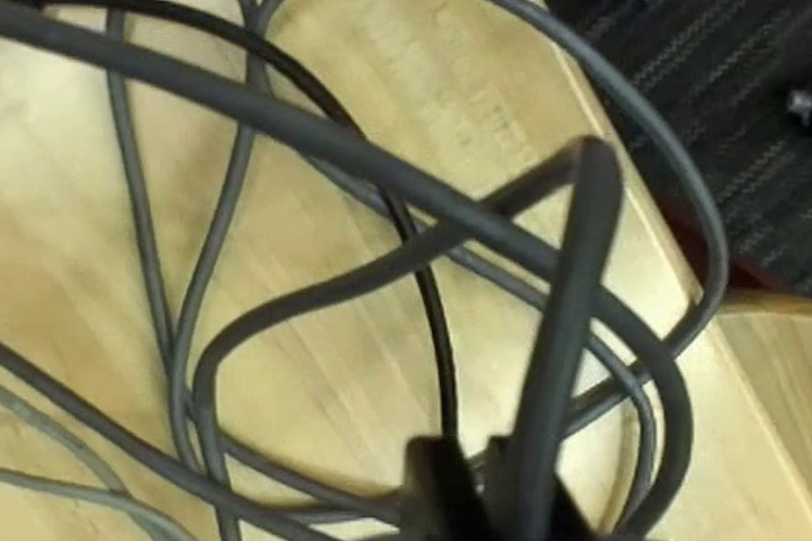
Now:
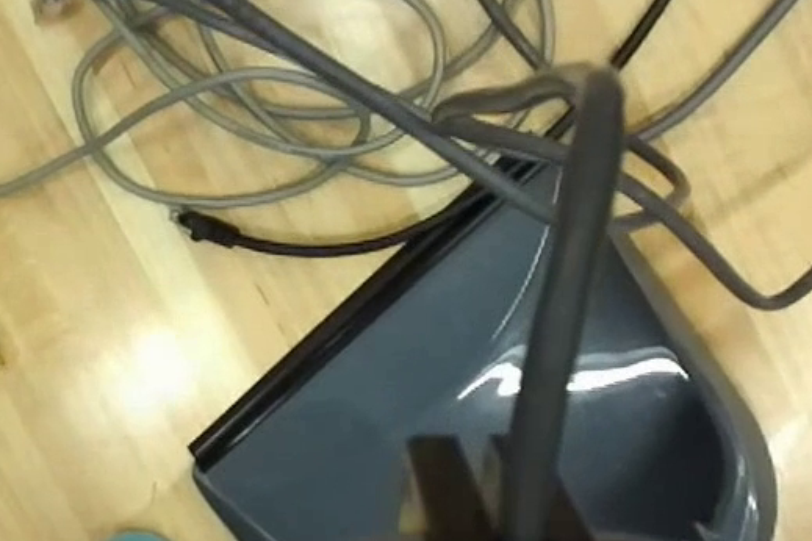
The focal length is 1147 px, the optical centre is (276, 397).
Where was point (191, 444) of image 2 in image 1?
out of view
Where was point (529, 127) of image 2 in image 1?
out of view
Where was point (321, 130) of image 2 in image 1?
out of view
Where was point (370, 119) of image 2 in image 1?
out of view
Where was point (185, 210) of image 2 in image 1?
out of view
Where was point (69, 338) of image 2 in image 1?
out of view
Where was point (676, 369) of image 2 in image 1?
out of view
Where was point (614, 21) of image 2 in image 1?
out of view
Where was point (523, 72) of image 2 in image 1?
out of view
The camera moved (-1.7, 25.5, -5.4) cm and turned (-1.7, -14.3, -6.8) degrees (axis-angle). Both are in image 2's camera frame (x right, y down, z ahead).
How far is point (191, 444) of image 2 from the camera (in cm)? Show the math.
Match in image 1: out of view, so can't triangulate
Depth by eye ≈ 57.4 cm
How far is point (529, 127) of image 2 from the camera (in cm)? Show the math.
Match in image 1: out of view, so can't triangulate
Depth by eye ≈ 48.7 cm
